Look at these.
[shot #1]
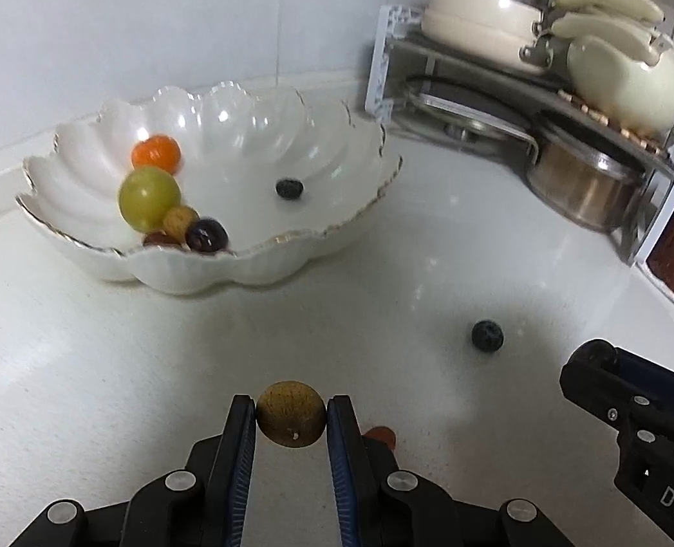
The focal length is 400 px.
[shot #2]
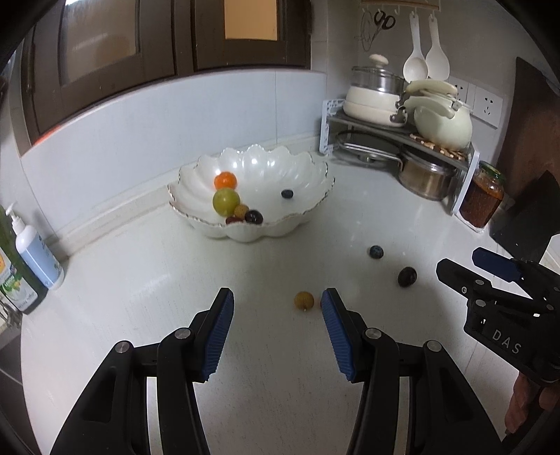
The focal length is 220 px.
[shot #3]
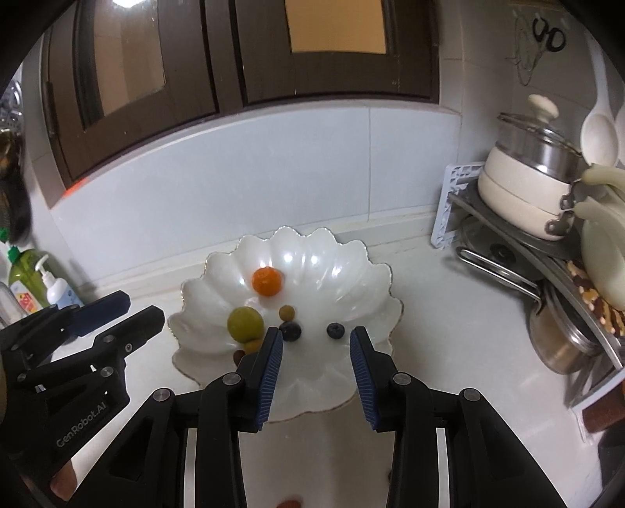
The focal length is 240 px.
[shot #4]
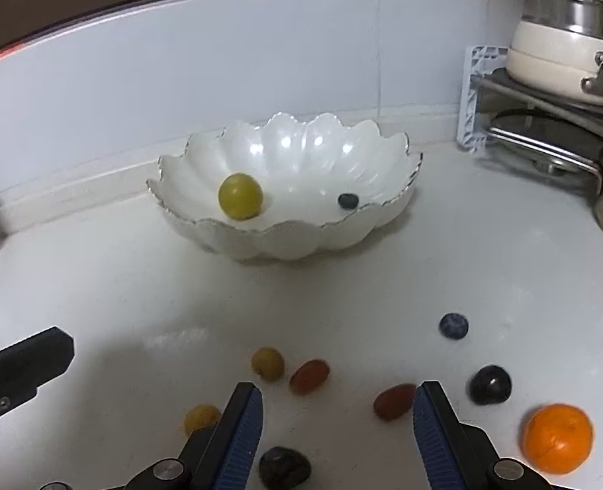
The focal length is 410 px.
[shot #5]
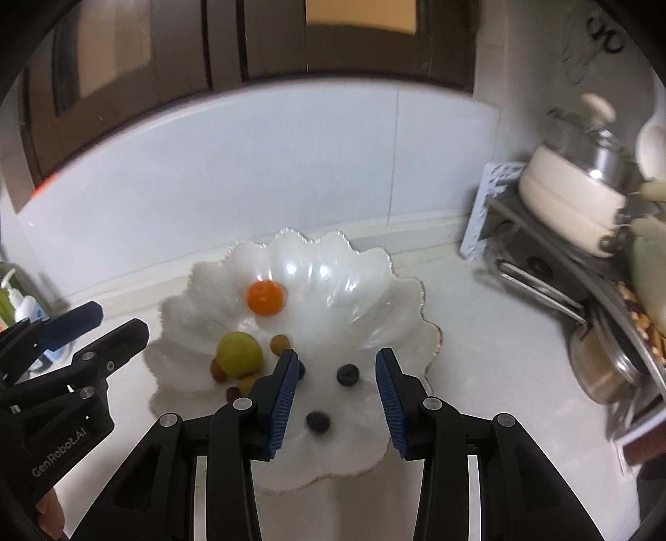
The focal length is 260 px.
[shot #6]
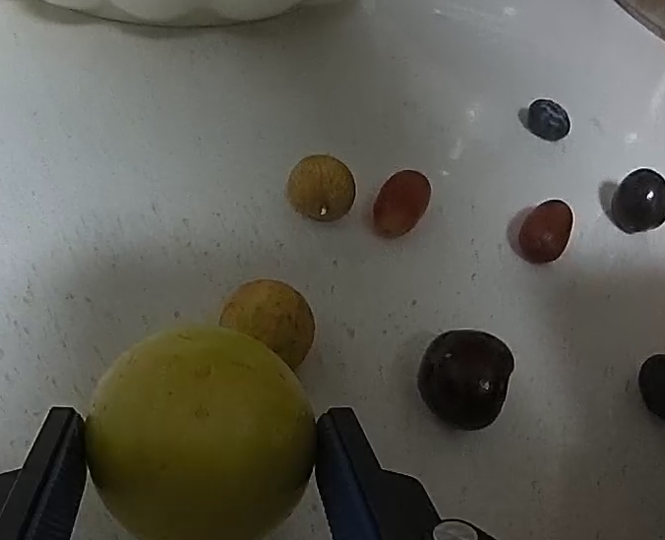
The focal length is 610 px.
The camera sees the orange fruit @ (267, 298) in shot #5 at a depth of 292 millimetres.
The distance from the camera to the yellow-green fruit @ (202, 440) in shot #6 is 97 millimetres.
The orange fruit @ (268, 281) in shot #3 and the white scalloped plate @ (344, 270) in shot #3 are 112 millimetres apart.
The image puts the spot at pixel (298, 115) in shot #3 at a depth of 278 millimetres.
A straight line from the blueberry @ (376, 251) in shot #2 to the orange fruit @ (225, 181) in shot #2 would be 306 millimetres long.
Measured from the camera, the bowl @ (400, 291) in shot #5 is 264 millimetres away.
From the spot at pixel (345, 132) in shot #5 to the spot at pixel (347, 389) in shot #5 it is 282 millimetres.
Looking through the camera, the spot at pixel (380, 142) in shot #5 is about 279 millimetres away.
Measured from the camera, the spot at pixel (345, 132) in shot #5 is 260 millimetres away.
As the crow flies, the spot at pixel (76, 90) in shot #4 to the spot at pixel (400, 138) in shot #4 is 418 millimetres.
